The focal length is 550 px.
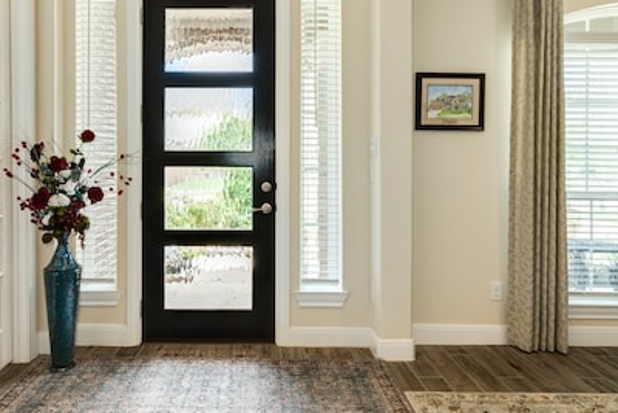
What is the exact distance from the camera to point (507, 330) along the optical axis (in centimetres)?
391

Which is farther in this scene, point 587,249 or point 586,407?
point 587,249

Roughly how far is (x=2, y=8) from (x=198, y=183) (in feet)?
5.22

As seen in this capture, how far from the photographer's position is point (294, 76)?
3528mm

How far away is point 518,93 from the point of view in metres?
3.67

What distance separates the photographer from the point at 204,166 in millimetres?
3579

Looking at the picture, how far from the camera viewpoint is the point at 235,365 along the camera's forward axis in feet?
10.9

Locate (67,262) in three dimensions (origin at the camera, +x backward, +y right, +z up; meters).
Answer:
(-3.12, -1.42, -0.33)

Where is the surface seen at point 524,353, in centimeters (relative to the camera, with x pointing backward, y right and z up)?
(-380, 137, -93)

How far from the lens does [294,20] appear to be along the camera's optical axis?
3.50m

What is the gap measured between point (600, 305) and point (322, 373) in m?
2.05

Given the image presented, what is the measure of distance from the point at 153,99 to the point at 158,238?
923 mm

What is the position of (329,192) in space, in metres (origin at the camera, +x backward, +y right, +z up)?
(-3.68, 0.13, 0.10)

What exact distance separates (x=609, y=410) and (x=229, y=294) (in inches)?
85.6

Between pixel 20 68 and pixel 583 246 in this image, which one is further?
pixel 583 246

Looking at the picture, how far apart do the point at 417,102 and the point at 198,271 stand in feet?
6.07

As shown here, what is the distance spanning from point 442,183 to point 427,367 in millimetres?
1181

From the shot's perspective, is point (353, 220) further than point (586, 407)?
Yes

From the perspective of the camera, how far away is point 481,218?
3.86m

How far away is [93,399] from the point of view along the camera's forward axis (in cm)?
281

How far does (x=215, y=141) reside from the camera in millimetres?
3573
